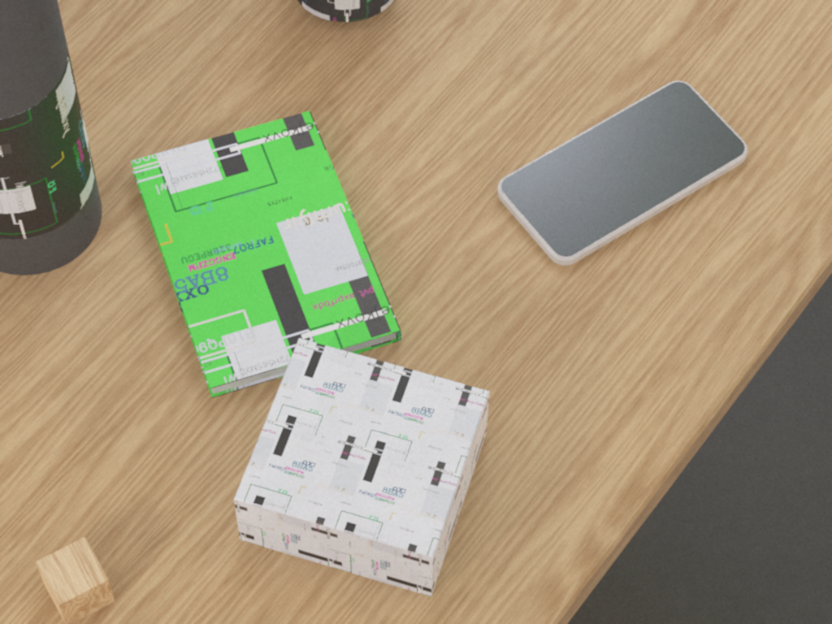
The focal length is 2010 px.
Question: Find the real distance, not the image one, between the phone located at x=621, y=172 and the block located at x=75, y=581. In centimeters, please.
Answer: Around 42.4 cm, point to point.

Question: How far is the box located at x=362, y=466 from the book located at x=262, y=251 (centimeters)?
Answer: 18.2 cm or so.

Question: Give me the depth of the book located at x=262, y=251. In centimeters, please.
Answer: The book located at x=262, y=251 sits about 121.3 cm away.

